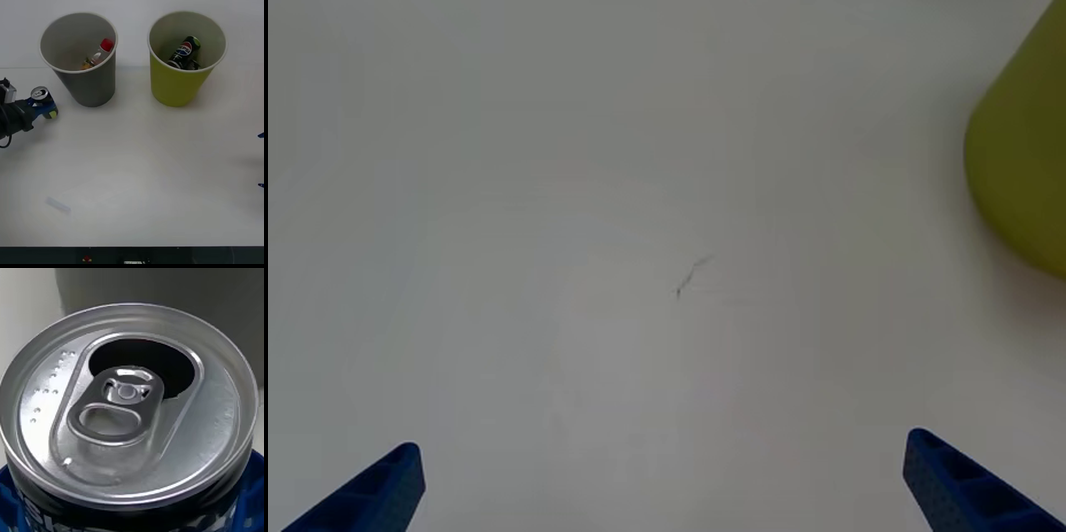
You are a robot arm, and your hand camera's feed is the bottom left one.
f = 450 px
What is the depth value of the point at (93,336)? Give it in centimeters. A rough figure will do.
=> 11
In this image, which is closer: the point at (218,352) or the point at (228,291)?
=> point at (218,352)
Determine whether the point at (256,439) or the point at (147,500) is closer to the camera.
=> point at (147,500)
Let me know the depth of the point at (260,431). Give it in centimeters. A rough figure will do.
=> 23
